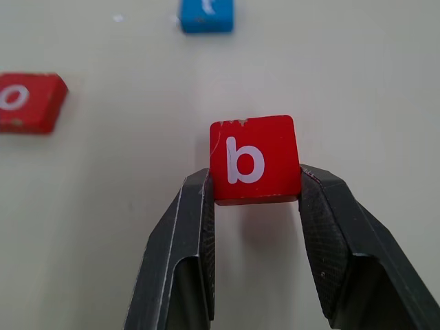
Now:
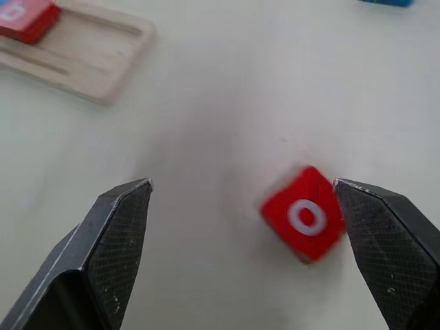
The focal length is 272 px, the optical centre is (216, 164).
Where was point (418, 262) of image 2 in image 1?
on the gripper
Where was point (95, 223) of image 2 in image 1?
on the gripper
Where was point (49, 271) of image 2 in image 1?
on the gripper
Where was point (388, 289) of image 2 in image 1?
on the gripper
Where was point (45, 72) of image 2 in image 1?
out of view
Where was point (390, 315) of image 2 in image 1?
on the gripper
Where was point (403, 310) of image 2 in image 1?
on the gripper
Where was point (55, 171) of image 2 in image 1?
out of view
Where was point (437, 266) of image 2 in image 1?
on the gripper
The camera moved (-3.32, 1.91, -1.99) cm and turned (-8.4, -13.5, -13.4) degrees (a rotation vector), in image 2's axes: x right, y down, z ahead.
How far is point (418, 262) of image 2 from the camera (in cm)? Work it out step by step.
In image 1: it moves with the camera, so can't triangulate
Depth by eye ~ 6.0 cm
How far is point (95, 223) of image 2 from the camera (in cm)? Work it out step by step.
In image 1: it moves with the camera, so can't triangulate
Depth by eye ~ 6.6 cm
